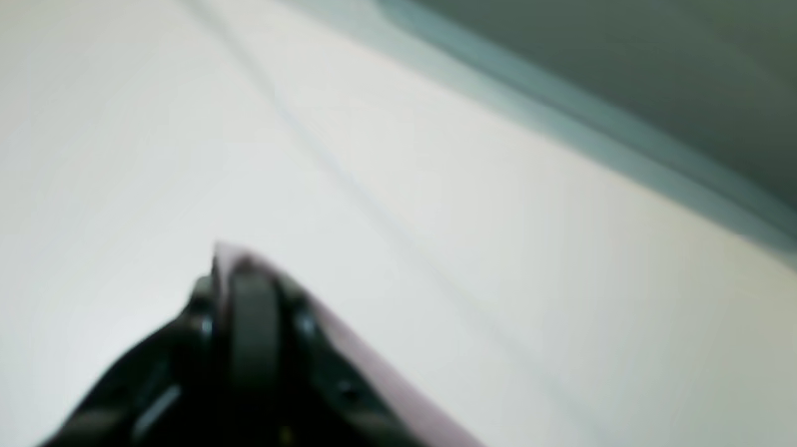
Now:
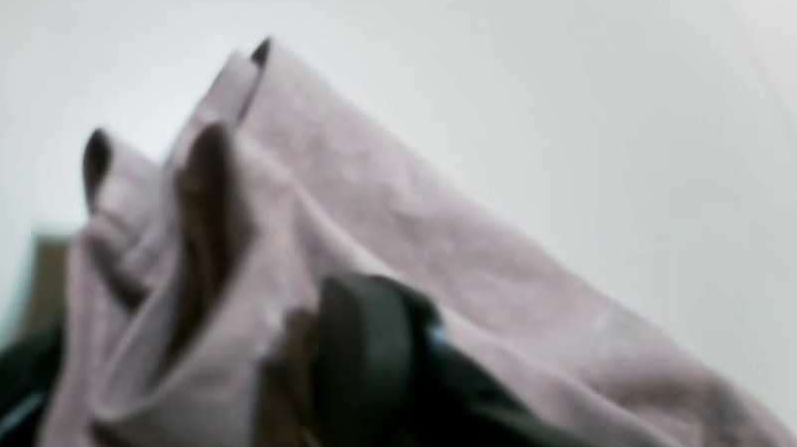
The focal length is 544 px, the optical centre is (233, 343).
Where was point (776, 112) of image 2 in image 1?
[532, 388]
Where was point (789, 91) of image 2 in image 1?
[541, 363]
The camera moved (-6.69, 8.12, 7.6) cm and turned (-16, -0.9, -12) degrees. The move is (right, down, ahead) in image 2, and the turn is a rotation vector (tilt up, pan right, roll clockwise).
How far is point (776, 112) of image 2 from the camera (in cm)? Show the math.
Same point in image 1: (532, 388)
Lens distortion: too large to triangulate
Estimated depth ≈ 24.5 cm
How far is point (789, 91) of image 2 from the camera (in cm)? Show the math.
Same point in image 1: (541, 363)
Lens distortion: too large to triangulate
Estimated depth ≈ 25.4 cm
